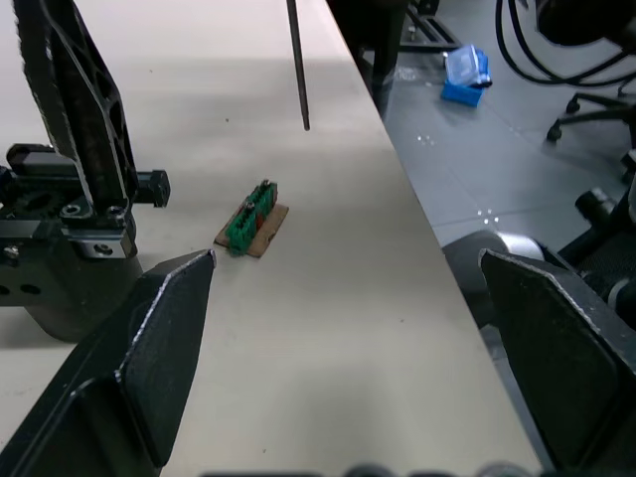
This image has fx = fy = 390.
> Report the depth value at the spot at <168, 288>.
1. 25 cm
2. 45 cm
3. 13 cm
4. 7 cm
4
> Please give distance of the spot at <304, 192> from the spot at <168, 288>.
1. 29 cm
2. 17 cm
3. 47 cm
2
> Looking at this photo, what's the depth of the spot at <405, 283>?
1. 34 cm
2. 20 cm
2
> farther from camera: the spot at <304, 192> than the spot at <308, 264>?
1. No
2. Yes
2
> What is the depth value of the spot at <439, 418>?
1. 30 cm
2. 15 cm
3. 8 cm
2
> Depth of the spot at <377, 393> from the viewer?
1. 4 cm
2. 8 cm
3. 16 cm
3
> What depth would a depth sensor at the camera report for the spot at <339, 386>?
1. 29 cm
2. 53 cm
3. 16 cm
3
